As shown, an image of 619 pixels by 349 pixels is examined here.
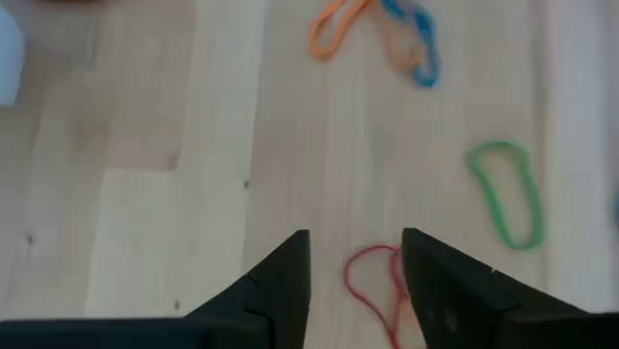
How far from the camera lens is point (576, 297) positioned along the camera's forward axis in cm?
20.8

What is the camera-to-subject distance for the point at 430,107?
0.751ft

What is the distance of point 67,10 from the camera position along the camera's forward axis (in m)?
0.24

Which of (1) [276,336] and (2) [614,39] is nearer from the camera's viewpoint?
(1) [276,336]

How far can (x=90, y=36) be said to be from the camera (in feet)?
0.79

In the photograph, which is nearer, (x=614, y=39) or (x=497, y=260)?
(x=497, y=260)

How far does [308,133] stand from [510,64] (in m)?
0.15

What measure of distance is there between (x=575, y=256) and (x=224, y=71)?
26.1 centimetres

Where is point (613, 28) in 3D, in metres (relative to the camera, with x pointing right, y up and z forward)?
(0.215, 0.104, 0.235)

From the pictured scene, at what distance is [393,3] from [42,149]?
0.26 m

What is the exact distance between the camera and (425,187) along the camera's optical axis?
221 mm

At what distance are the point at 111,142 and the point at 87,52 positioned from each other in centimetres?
6.7

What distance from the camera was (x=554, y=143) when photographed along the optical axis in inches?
8.80

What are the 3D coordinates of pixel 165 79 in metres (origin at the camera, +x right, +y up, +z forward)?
(-0.097, 0.064, 0.235)

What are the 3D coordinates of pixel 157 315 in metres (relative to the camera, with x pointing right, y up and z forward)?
(-0.094, -0.087, 0.212)

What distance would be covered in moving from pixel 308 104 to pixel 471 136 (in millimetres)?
111

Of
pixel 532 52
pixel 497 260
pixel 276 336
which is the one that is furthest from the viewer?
pixel 532 52

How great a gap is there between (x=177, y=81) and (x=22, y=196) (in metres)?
0.12

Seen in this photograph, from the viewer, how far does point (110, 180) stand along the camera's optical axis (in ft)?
0.74

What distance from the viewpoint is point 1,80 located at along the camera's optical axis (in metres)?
0.22

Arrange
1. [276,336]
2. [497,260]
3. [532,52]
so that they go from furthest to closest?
[532,52] → [497,260] → [276,336]

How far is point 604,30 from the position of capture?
235 mm
